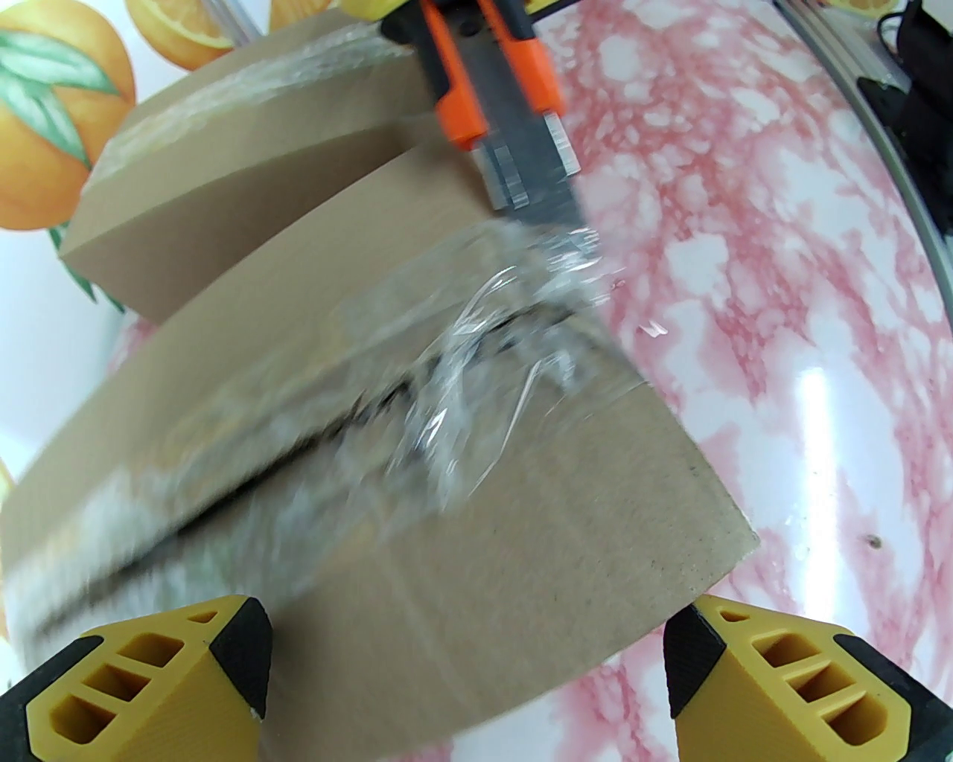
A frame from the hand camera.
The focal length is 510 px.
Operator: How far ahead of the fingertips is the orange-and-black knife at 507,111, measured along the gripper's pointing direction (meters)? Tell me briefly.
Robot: Roughly 0.061 m.
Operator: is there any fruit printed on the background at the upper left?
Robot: Yes, oranges
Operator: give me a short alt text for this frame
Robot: Gripper view of a taped box and a cutter
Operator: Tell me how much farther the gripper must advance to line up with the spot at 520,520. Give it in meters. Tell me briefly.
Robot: That'd be 0.006 m.
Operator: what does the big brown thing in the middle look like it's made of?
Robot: Cardboard
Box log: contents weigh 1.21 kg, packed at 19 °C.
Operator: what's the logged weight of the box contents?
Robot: The contents are logged at 1.21 kg.
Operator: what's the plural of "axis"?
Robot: Axes
